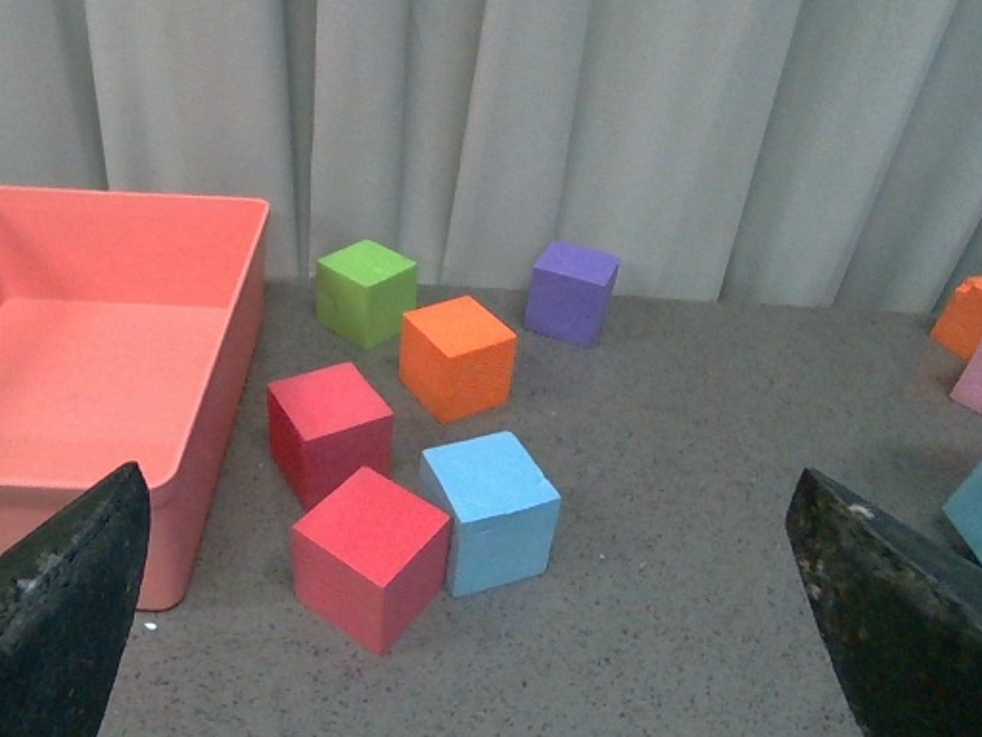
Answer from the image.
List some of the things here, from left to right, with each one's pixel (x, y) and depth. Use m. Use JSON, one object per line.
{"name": "pink cube", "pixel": [328, 423], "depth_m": 0.458}
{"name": "green cube", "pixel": [365, 288], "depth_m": 0.603}
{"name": "pink cube", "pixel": [373, 553], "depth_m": 0.379}
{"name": "orange cube", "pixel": [457, 357], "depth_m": 0.526}
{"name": "blue cube", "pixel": [505, 513], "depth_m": 0.403}
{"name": "purple cube", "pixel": [572, 285], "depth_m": 0.630}

